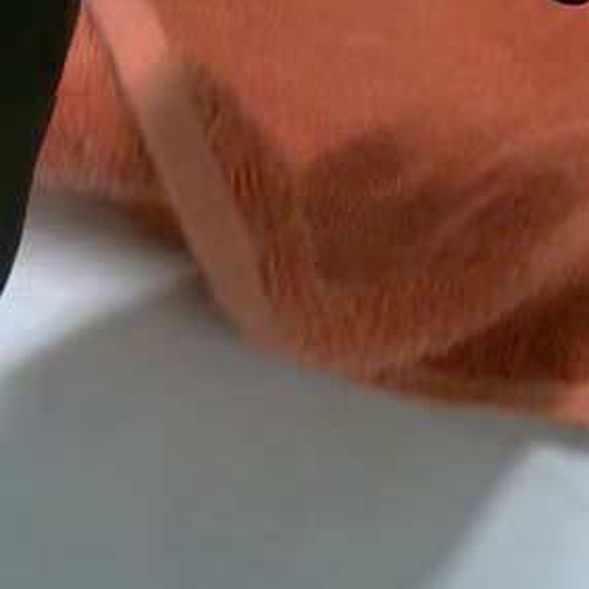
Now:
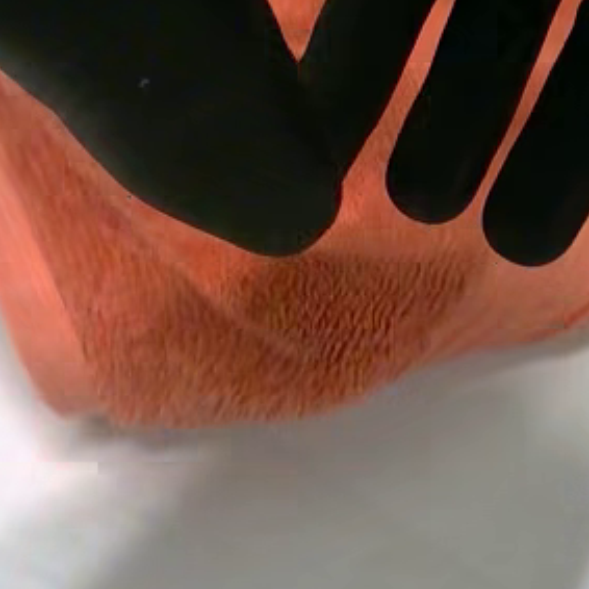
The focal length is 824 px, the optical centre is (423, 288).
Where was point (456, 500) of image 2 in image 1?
[576, 442]
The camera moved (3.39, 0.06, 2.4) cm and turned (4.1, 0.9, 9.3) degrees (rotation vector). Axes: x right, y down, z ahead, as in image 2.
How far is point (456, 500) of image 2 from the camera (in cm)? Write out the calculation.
In image 1: (576, 442)
Lens distortion: small
Without the rotation = (576, 442) rotated by (-4.1, -0.9, -9.3) degrees = (593, 477)
Parallax in x = 593 - 456 = 137 px
Pixels from centre = 593 - 423 = 170 px
Depth = (focal length * move right - pixels from centre * move ahead) / parallax = (824 * 3.39 - 170 * 2.4) / 137 = (2793.36 - 408) / 137 = 2385.36 / 137 = 17.4 cm
